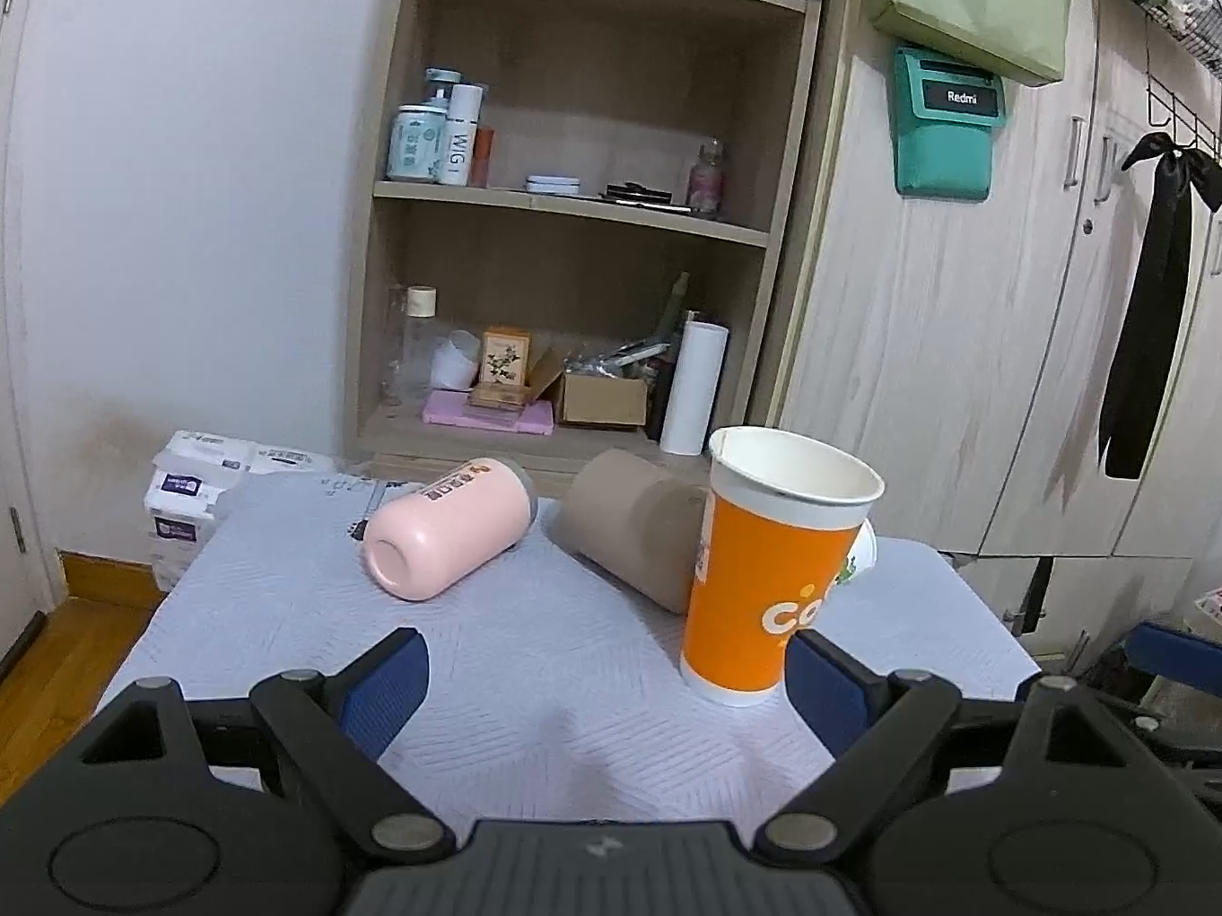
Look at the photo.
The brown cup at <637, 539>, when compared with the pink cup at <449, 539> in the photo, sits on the right.
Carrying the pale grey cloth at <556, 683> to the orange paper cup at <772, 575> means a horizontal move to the right in the frame.
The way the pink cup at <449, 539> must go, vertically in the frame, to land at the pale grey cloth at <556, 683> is down.
